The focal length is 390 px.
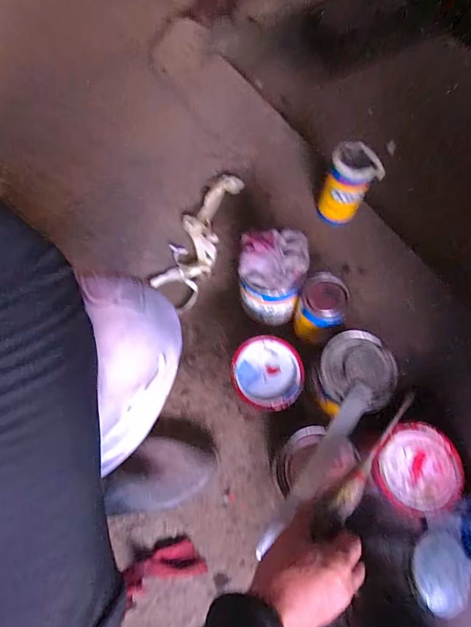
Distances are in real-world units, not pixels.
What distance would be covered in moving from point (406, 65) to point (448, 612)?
1.108m

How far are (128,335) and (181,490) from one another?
385mm

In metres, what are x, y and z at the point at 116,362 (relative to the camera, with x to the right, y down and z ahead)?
(-0.079, 0.032, 0.257)

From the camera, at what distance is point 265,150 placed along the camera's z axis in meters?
0.843

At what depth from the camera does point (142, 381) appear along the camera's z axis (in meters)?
0.277

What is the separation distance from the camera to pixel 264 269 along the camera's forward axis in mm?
564

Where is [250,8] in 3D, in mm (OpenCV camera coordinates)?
(39, -803, 1015)

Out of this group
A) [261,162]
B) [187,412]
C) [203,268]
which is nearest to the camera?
[187,412]

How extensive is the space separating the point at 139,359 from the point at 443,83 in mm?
1101

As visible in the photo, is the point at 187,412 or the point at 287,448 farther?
the point at 187,412

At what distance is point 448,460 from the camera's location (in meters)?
0.476

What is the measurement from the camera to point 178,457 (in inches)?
22.62

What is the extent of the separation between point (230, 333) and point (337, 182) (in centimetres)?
32.0

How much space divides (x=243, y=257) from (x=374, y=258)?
0.933ft

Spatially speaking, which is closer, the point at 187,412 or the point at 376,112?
the point at 187,412

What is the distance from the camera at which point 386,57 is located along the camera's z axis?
0.961m

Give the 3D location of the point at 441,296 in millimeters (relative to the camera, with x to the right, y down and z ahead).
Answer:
(350, -29, 656)

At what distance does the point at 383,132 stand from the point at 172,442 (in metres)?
0.976

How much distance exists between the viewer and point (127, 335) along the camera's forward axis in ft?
0.851

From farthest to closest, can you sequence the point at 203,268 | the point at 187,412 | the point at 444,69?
the point at 444,69, the point at 203,268, the point at 187,412

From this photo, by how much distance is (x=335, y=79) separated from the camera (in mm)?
1022

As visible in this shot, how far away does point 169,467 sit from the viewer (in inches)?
22.36

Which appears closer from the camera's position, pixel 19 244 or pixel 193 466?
pixel 19 244
